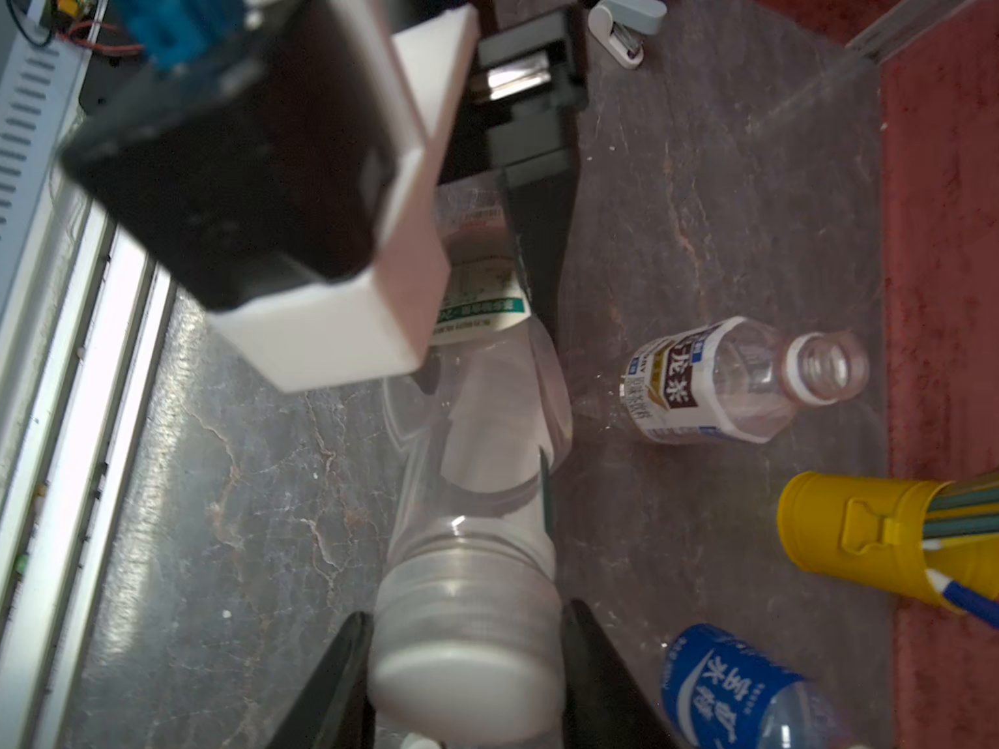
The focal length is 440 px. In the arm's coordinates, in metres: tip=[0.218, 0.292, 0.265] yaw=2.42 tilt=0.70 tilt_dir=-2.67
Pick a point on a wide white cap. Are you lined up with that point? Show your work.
Wide white cap: pixel (462, 684)
Going straight down, the gripper lands at: (467, 633)
Offset right in the picture ≈ -0.006 m
Offset up in the picture ≈ -0.002 m
Picture right, in the arm's axes = (cos(yaw), sin(yaw)) = (cos(2.42), sin(2.42)) = (-0.751, 0.661)
Picture up, in the arm's axes = (-sin(yaw), cos(yaw)) = (-0.661, -0.751)
Move = offset right * picture right + offset up * picture up = -0.006 * (-0.751, 0.661) + (-0.002) * (-0.661, -0.751) = (0.006, -0.002) m
Target = tip + move = (0.218, 0.292) + (0.006, -0.002) = (0.224, 0.290) m
Length of the move = sqrt(0.006^2 + (-0.002)^2) = 0.006 m
Lined up (within 0.02 m)? 0.006 < 0.02, so yes
